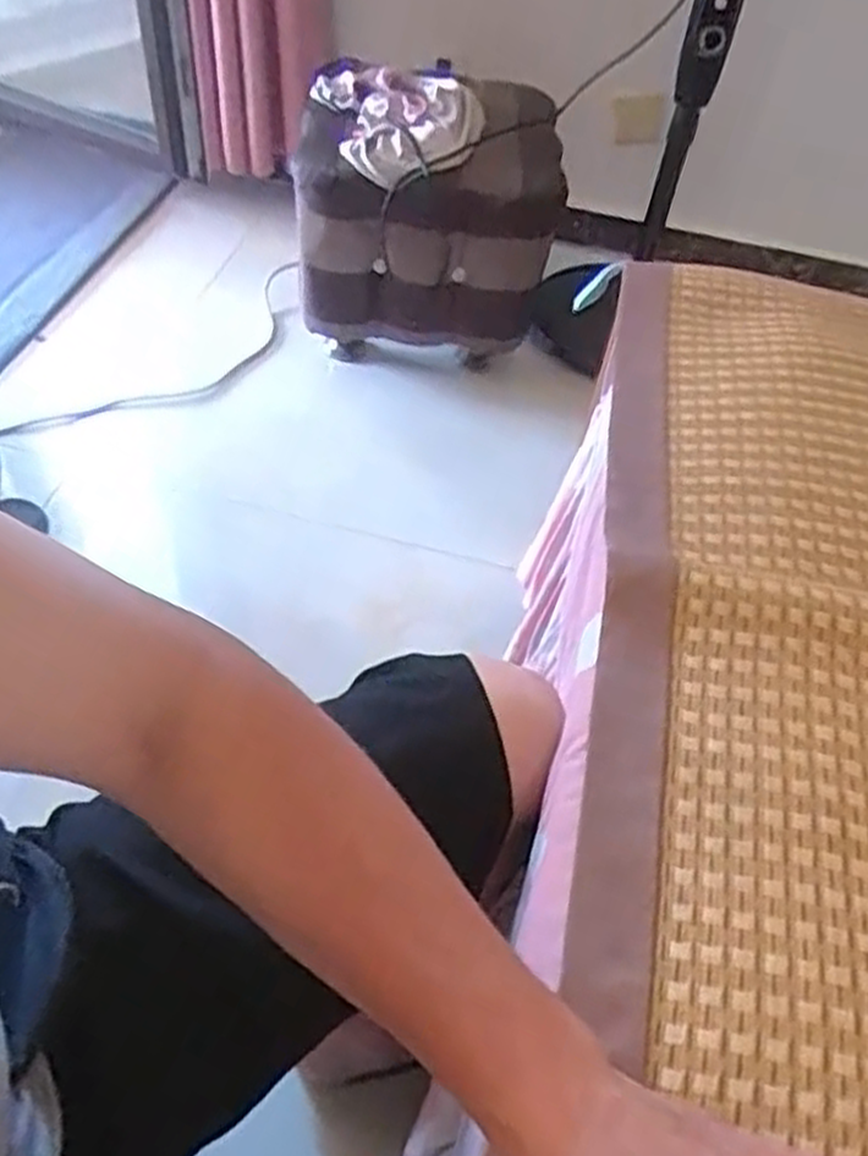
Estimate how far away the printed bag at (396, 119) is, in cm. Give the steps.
Endpoints: (311, 101), (481, 102)
True size ≈ 25.8 cm
Size in pixels = √((481 - 311)² + (102 - 101)²) = 170 px
Focal length ≈ 890 px
Distance = focal length · true size / size in pixels = 890 · 25.8 / 170 = 135.1 cm
